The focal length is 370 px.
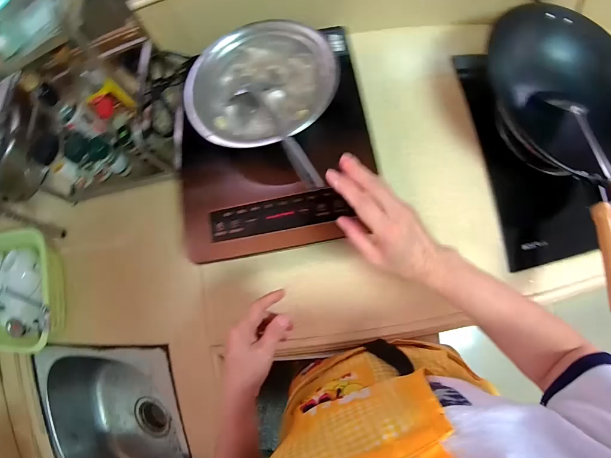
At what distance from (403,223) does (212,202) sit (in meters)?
0.325

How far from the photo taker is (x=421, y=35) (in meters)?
0.626

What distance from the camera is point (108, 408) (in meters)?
0.763

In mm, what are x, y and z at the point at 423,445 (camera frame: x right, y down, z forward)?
(69, 141, 196)

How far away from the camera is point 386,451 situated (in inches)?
8.19

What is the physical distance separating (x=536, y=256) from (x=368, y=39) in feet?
1.891

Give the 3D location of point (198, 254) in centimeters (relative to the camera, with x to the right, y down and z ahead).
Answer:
(-16.7, 4.1, 55.5)

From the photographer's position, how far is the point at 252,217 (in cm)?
54.5

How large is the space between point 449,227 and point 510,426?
0.407 m

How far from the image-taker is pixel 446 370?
40.3cm

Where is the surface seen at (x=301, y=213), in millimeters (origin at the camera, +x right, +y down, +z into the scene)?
(-6, -23, 536)

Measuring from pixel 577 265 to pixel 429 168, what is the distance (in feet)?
1.097

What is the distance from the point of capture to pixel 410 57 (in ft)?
2.059

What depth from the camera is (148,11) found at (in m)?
0.606

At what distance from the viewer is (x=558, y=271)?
0.532 meters

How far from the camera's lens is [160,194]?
651mm
